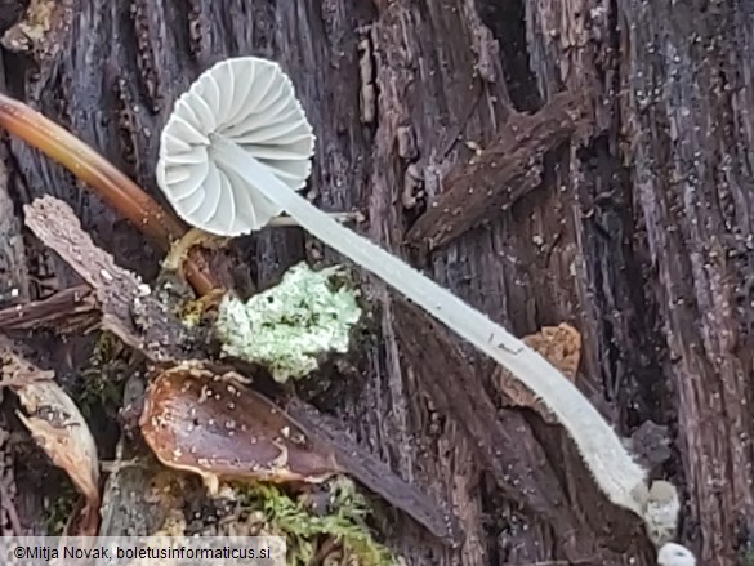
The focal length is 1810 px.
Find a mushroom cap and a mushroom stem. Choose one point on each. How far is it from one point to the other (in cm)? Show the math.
Mushroom cap: at (240, 123), depth ≈ 8.8 cm
Mushroom stem: at (469, 329), depth ≈ 8.7 cm
Gap in the image plane ≈ 1.5 cm
Depth gap = 8.8 - 8.7 = 0.1 cm
Straight-line distance = √(gap in the image plane² + depth gap²) = √(1.5² + 0.1²) = 1.5 cm
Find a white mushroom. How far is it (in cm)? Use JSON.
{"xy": [262, 177], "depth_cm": 8.8}
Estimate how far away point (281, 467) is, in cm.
8.6
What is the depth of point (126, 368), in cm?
8.7
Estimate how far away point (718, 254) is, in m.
0.087
